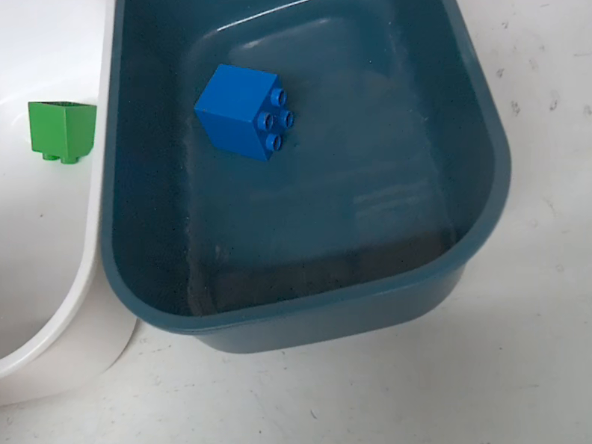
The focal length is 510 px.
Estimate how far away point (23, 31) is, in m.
0.334
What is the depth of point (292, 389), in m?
0.233
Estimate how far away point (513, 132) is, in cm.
25.8
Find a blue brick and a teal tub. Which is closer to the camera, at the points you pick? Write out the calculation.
Blue brick: pixel (241, 110), depth ~ 26.5 cm
Teal tub: pixel (475, 93), depth ~ 19.3 cm
Comparison: 19.3 < 26.5
Closer: teal tub
